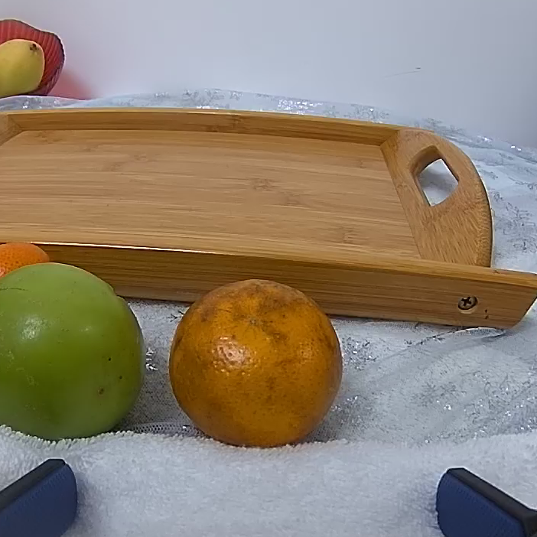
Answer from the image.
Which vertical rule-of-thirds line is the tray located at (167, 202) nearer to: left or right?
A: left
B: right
A
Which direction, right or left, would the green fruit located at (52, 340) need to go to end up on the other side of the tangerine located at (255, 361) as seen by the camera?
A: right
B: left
A
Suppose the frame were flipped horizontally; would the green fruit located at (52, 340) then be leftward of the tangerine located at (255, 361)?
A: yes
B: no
B
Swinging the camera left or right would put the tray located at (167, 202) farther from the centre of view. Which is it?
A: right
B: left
A
